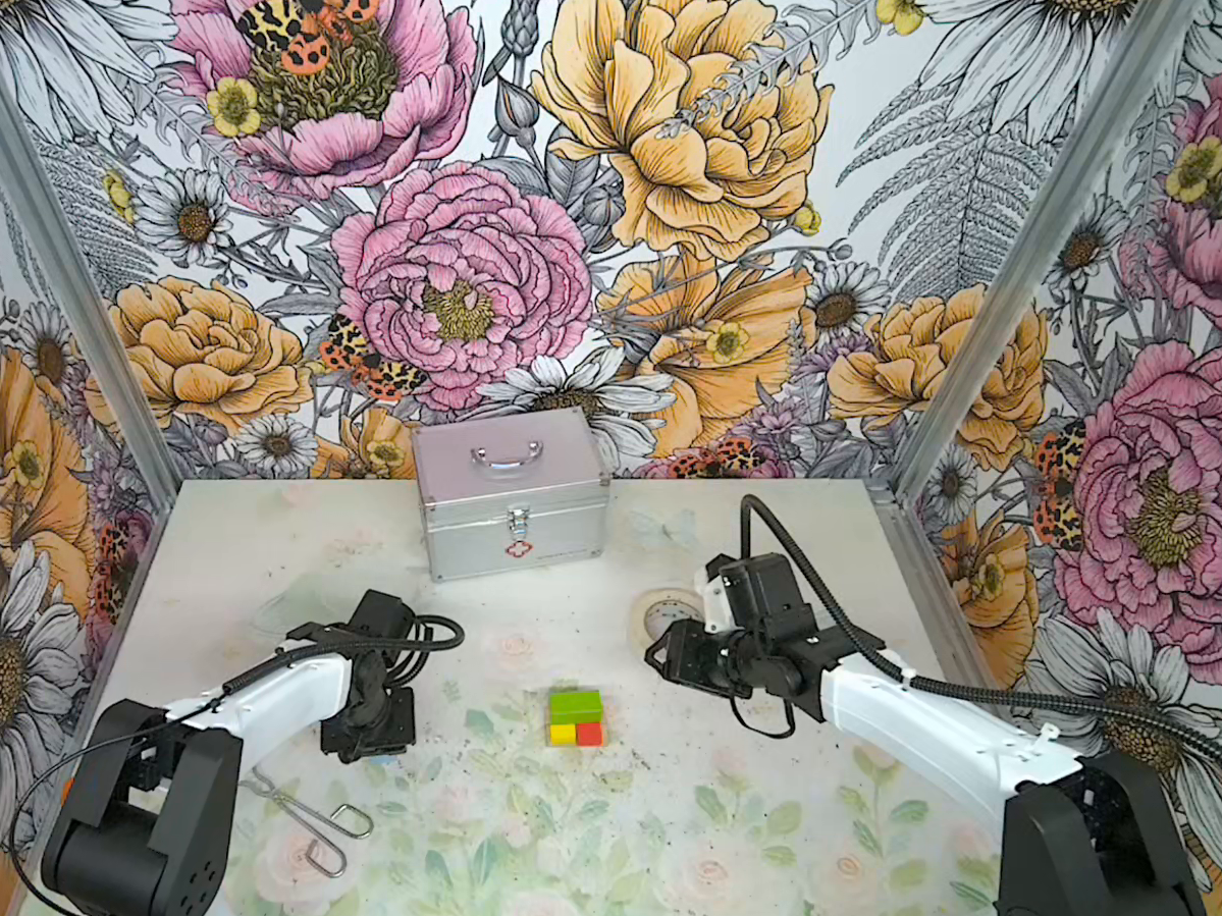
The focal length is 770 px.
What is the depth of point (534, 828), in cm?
88.3
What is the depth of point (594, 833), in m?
0.885
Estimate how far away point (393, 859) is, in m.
0.862
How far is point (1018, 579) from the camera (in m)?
1.022
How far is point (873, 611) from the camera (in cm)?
109.3
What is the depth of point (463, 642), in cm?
80.2
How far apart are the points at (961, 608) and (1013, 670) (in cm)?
13.6
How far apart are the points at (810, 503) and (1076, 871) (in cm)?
85.3
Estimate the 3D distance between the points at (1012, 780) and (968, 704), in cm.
8.3
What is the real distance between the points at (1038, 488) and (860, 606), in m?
0.259
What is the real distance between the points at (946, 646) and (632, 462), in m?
0.523
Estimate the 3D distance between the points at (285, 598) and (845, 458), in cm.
90.3
